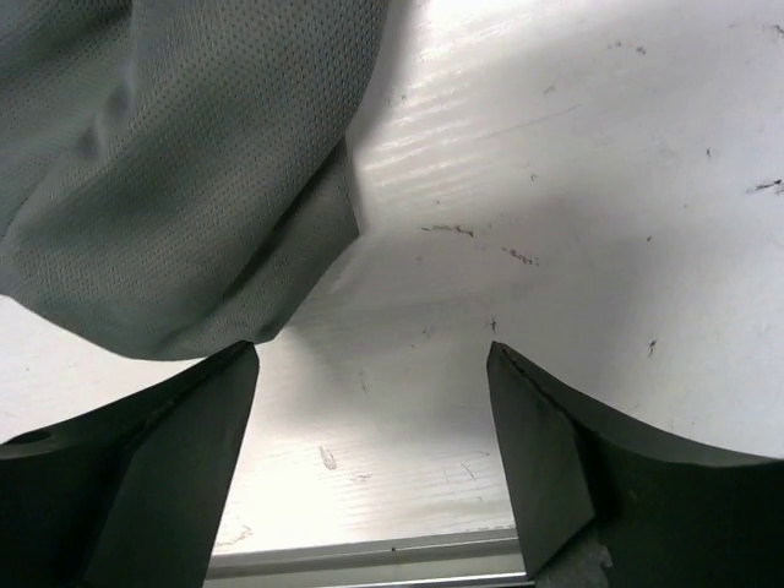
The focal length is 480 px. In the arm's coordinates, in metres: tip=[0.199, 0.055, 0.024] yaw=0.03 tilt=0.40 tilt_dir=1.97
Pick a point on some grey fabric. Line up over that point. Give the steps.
Grey fabric: pixel (175, 207)
Where the gripper would land: (381, 326)
Gap right in the image ≈ -0.052 m
Gap up in the image ≈ 0.047 m
Image right, in the arm's axes = (cos(yaw), sin(yaw)) = (cos(0.03), sin(0.03)) = (1.000, 0.030)
Image up, in the arm's axes = (-sin(yaw), cos(yaw)) = (-0.030, 1.000)
Move = gap right × image right + gap up × image up = -0.052 × (1.000, 0.030) + 0.047 × (-0.030, 1.000) = (-0.053, 0.045) m
New position = tip + move = (0.199, 0.055) + (-0.053, 0.045) = (0.146, 0.100) m
Length of the move = √((-0.053)² + 0.045²) = 0.070 m
Lined up to begin with (within 0.02 m)? 0.070 ≥ 0.02, so no
